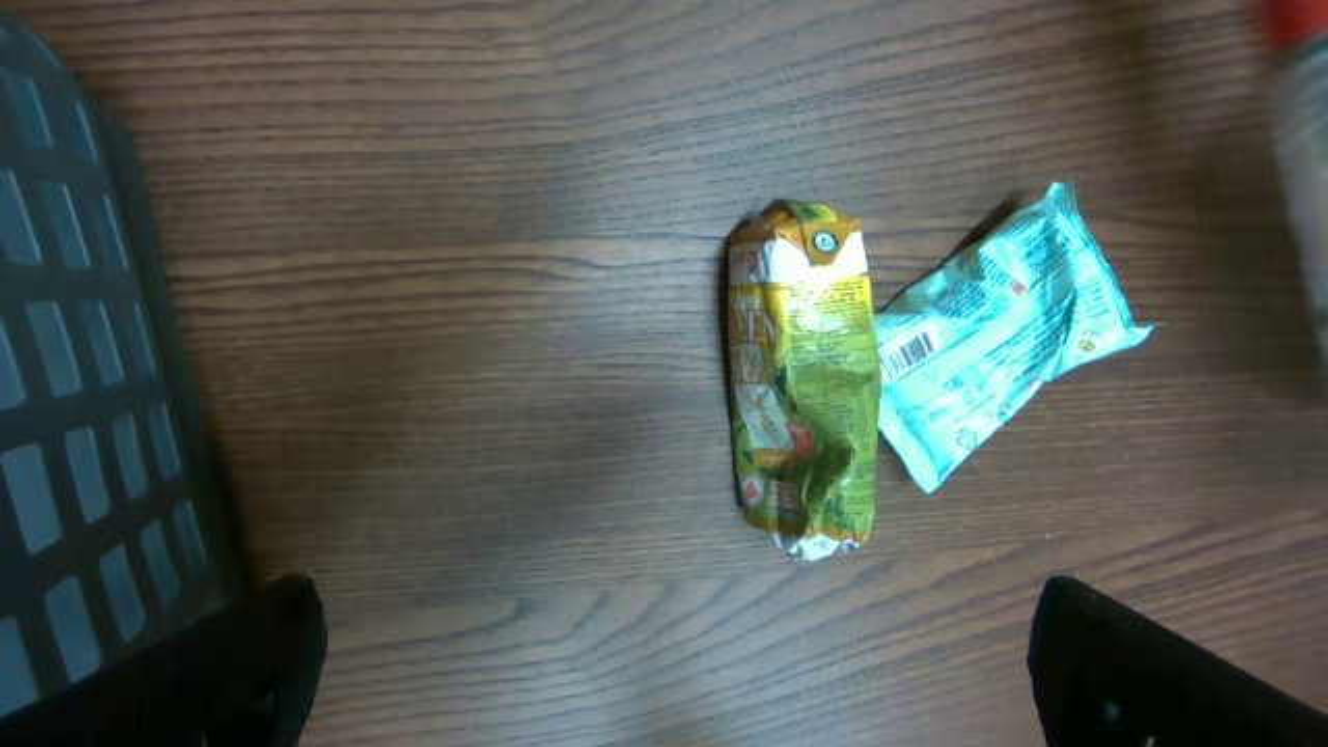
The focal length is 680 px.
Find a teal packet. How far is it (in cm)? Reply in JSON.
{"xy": [1017, 314], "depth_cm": 29.5}
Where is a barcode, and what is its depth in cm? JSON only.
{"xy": [916, 351], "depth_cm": 29.4}
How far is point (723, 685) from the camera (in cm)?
32.7
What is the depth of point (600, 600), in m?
0.314
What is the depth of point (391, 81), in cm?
27.4
